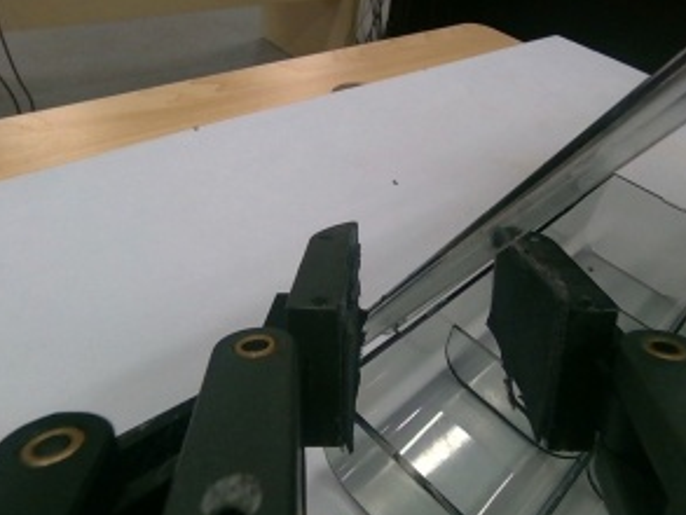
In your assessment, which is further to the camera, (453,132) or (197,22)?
(197,22)

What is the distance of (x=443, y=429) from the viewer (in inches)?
7.04

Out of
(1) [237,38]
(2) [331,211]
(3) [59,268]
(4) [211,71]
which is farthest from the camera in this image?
(1) [237,38]

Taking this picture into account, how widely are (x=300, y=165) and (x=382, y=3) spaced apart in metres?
1.614

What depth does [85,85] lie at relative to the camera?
1.767m

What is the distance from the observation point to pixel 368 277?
0.232 m

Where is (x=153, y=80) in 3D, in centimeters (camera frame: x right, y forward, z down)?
(-66.5, 183.3, -62.3)

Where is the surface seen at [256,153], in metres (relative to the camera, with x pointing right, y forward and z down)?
(-0.050, 0.299, -0.060)

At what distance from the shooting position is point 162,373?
0.615 feet

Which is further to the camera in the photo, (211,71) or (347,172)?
(211,71)

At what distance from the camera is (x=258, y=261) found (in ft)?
0.766

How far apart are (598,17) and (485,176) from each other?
0.814 metres

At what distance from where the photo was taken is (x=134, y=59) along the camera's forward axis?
1.936 m

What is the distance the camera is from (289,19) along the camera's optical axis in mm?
2026

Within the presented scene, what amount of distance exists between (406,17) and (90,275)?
1375 mm

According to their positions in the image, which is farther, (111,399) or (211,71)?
(211,71)

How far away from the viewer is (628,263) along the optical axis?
0.799 feet

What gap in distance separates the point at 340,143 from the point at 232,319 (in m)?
0.150

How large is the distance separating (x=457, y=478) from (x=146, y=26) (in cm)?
239.1

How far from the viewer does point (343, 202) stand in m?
0.272

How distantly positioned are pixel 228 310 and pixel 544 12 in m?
1.060

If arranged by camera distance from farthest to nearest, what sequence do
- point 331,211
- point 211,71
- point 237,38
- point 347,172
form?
point 237,38, point 211,71, point 347,172, point 331,211

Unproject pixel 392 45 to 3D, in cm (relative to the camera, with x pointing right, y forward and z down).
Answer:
(4.9, 49.6, -20.8)
